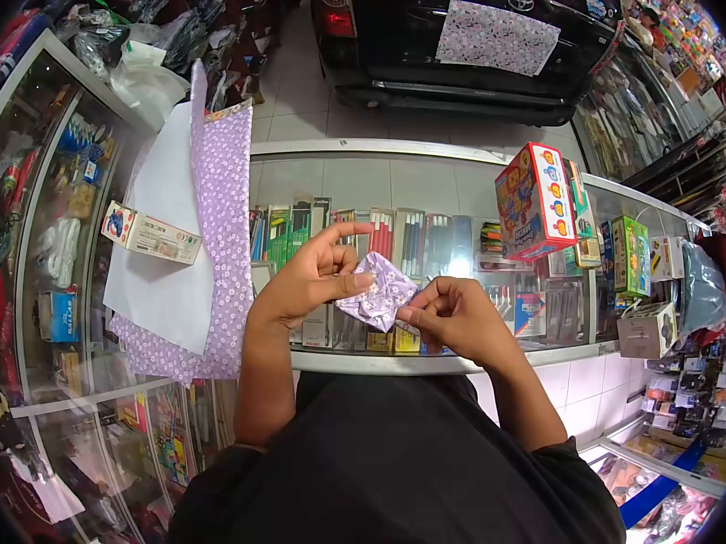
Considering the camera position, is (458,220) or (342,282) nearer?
(342,282)

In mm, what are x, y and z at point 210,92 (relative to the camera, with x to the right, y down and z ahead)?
(-690, -811, 922)

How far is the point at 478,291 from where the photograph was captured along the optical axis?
279 mm

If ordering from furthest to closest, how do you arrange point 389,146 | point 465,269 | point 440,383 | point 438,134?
point 438,134
point 465,269
point 389,146
point 440,383

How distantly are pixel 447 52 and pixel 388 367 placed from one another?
1108 millimetres

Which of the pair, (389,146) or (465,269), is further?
(465,269)

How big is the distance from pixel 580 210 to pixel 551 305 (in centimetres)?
32.6

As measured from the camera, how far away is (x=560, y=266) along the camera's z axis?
0.560 m

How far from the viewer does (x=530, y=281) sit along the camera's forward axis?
0.600 m

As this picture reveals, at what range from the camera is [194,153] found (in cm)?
34.4

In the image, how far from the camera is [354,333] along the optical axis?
23.55 inches

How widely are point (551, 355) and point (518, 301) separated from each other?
0.724 feet

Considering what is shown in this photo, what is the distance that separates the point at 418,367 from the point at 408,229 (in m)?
0.349

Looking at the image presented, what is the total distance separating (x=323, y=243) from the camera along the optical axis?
1.001 ft

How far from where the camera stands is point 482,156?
426 millimetres

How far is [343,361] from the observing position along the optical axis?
0.379 m

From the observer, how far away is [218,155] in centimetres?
43.9

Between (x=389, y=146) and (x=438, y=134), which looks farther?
(x=438, y=134)

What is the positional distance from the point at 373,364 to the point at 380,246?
30.7 cm

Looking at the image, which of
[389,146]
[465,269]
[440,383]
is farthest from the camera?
[465,269]

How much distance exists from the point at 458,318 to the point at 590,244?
36.5 centimetres

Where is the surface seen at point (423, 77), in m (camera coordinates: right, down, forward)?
(0.438, -1.400, 1.613)

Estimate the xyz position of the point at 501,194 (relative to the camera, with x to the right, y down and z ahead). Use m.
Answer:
(0.225, -0.125, 0.400)
